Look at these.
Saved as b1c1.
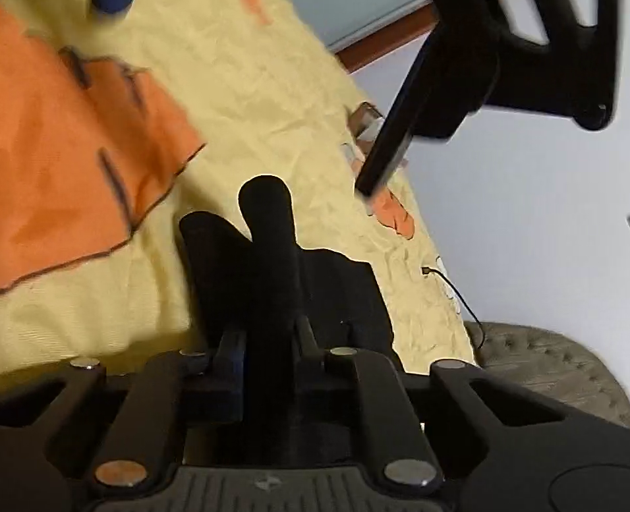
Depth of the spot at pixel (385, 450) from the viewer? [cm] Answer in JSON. {"estimate_cm": 6}
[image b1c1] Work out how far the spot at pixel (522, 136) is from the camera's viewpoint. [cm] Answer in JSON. {"estimate_cm": 111}
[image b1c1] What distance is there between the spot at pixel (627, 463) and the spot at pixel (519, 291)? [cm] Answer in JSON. {"estimate_cm": 115}
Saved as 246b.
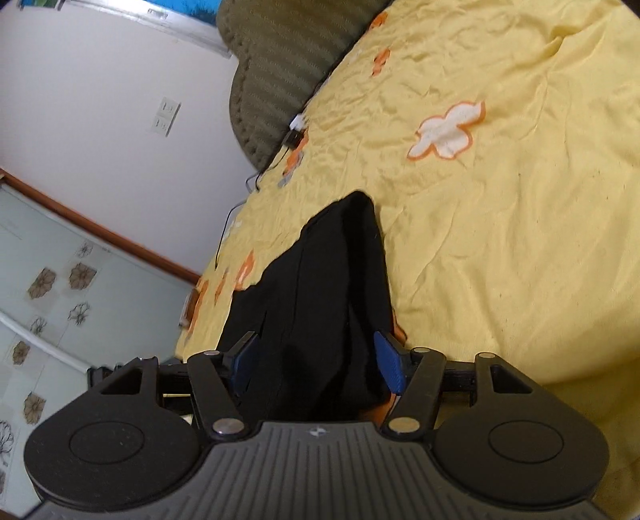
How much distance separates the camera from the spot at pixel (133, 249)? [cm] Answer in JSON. {"estimate_cm": 143}
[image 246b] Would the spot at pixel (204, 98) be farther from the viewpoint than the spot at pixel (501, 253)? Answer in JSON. {"estimate": true}
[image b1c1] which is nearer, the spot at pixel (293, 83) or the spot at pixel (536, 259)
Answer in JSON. {"estimate": "spot at pixel (293, 83)"}
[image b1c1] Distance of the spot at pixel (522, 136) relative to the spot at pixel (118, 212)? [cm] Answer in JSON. {"estimate_cm": 117}
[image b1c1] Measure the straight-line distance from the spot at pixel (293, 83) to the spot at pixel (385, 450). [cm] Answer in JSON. {"estimate_cm": 40}
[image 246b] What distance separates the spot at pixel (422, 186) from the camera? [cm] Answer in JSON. {"estimate_cm": 16}
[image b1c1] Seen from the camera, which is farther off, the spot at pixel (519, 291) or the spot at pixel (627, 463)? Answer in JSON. {"estimate": "spot at pixel (519, 291)"}
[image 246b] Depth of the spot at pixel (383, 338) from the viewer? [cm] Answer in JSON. {"estimate_cm": 12}
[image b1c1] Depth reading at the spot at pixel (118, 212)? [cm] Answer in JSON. {"estimate_cm": 13}
